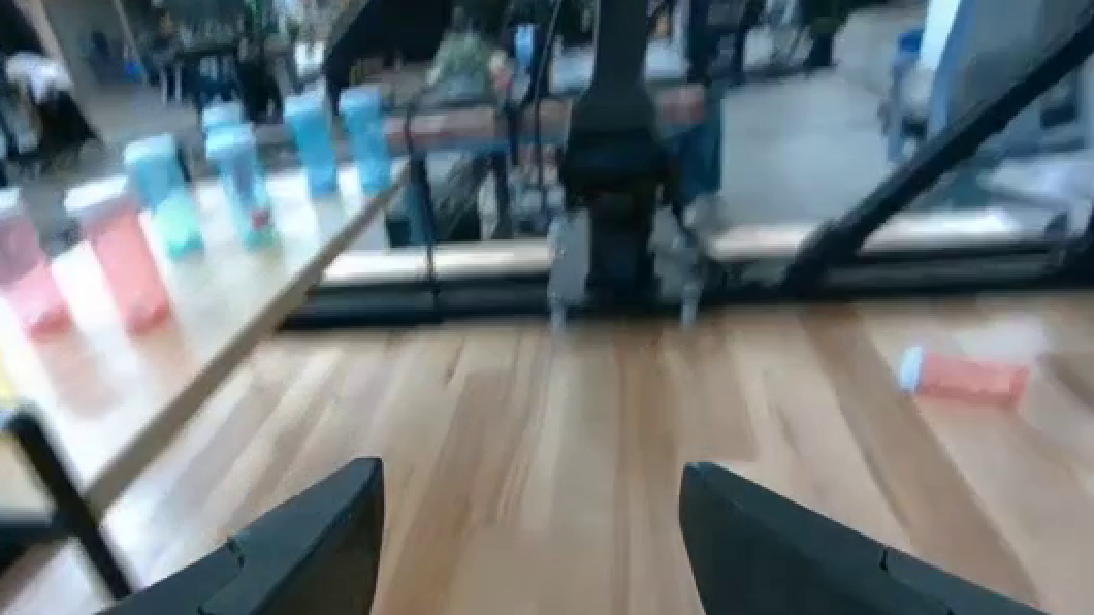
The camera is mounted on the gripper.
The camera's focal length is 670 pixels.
1. The pink-red medicine bottle seen at [98, 203] — depth? Answer in a sentence.
The depth of the pink-red medicine bottle seen at [98, 203] is 277 mm.
2. Ignore everything else; how wide is the pink-red medicine bottle seen at [98, 203]? Answer in a sentence.
The width of the pink-red medicine bottle seen at [98, 203] is 23 mm.
3. How much does the pink-red medicine bottle seen at [98, 203] measure along its longest side? Answer in a sentence.
The estimate for the length of the pink-red medicine bottle seen at [98, 203] is 65 mm.
